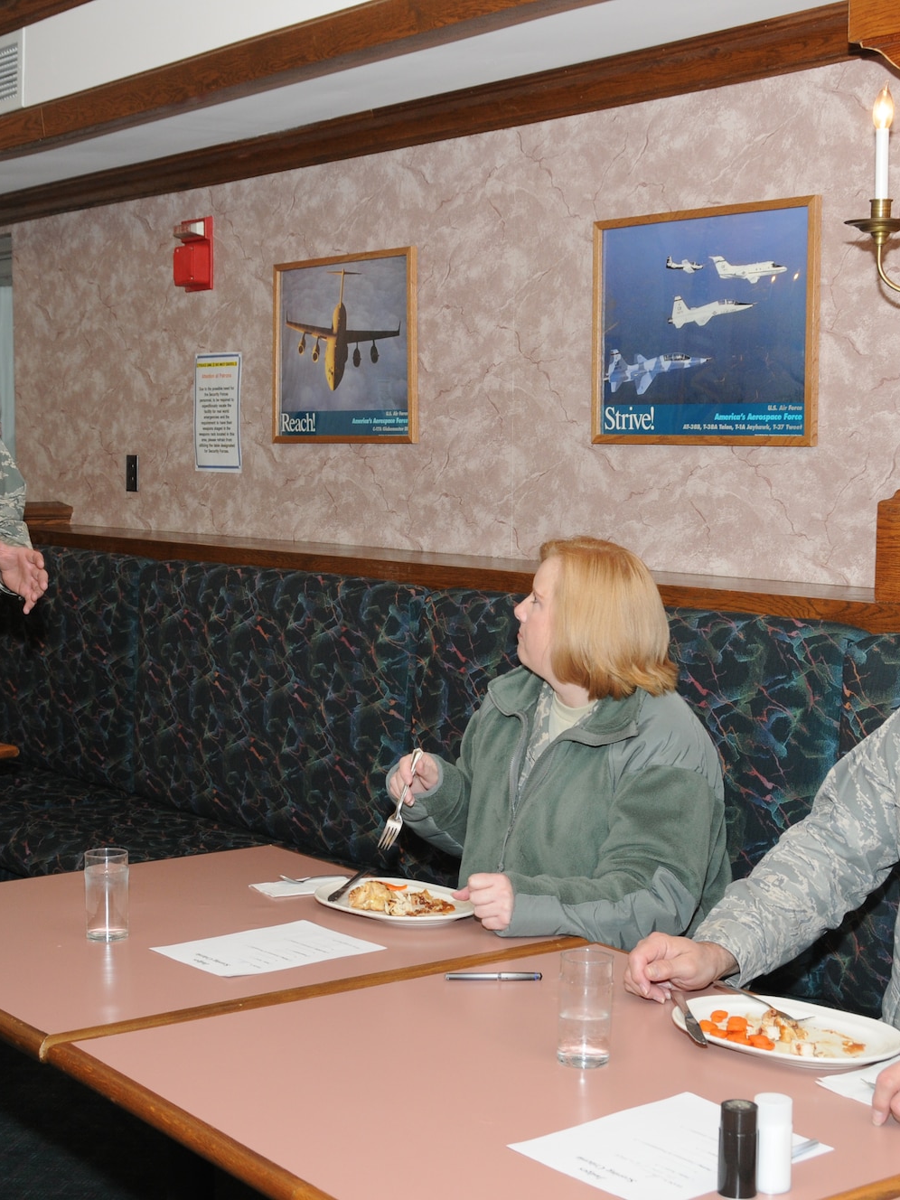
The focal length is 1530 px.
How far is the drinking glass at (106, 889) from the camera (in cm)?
205.3
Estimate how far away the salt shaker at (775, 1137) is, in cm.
130.5
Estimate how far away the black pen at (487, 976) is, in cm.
189.3
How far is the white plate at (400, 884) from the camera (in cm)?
223.1
